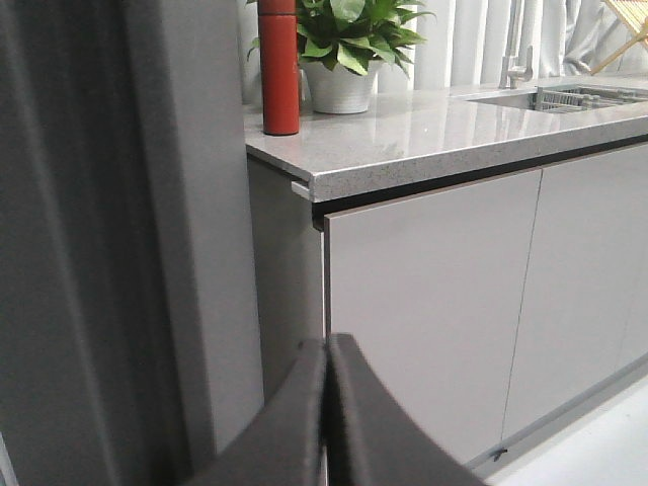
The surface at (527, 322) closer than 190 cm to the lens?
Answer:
yes
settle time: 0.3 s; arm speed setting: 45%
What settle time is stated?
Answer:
0.3 s
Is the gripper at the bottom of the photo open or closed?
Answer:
It appears closed
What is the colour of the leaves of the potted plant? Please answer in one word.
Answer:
Green
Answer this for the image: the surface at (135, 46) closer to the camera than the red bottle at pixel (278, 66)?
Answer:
yes
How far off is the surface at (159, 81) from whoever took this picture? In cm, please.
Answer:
19.0
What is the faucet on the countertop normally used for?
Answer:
It is normally used to supply water for washing and rinsing.
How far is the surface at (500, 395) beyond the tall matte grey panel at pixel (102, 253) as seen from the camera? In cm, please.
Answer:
85.9
